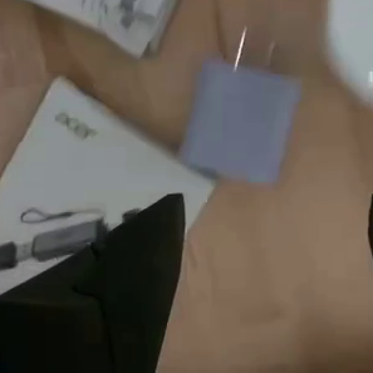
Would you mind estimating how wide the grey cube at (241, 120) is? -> Around 4.5 centimeters, I'd say.
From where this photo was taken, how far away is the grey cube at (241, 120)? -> 18.6 centimeters or so.
